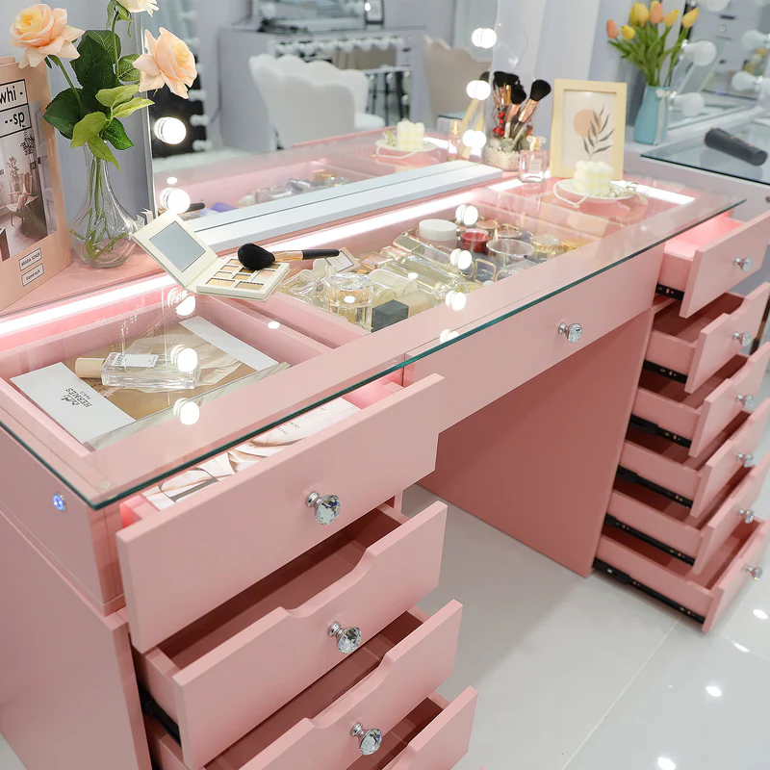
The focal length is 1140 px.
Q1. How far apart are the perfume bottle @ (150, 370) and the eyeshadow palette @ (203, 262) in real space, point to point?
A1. Roughly 0.21 m.

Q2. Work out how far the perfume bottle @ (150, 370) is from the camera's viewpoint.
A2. Roughly 1.23 m.

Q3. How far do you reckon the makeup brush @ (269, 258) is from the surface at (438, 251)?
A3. Roughly 0.26 m.

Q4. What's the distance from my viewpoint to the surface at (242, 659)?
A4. Roughly 1.11 m.

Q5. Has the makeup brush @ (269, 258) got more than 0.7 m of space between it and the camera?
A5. Yes.

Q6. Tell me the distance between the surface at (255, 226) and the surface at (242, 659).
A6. Roughly 0.63 m.

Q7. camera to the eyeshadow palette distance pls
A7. Roughly 1.39 m.

